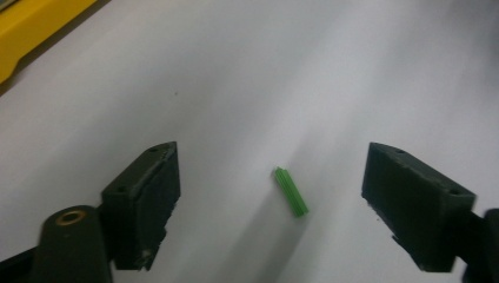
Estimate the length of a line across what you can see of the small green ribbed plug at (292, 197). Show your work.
Actual size ≈ 2.6 cm
Edges: (277, 168), (302, 215)
Apparent size = √((302 − 277)² + (215 − 168)²) = 53 px
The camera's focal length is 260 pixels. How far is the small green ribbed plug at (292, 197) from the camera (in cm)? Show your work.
Depth = focal length × actual size ÷ apparent size = 260 × 2.6 ÷ 53 = 12.8 cm
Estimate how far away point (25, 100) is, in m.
0.133
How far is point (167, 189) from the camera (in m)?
0.087
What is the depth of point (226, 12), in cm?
17.1
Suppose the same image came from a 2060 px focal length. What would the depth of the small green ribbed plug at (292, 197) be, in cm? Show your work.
Depth = focal length × actual size ÷ apparent size = 2060 × 2.6 ÷ 53 = 101.1 cm
